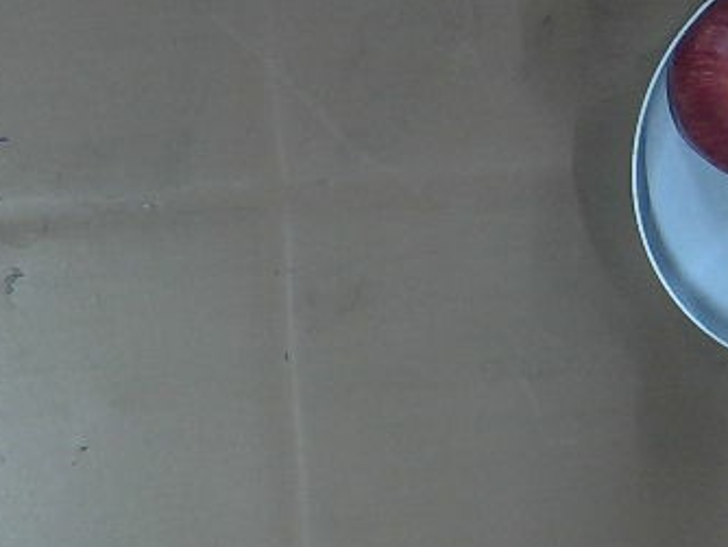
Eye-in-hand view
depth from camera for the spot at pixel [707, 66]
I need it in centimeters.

39.8cm.

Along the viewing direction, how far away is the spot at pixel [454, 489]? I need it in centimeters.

46.6cm.

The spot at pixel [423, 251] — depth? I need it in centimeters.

45.1cm.

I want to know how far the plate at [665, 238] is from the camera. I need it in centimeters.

45.6cm.

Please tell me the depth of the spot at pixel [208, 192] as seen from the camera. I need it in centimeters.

43.6cm.

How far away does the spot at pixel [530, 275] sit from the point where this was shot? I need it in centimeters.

45.7cm.

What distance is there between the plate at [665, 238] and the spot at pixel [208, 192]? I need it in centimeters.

20.2cm.

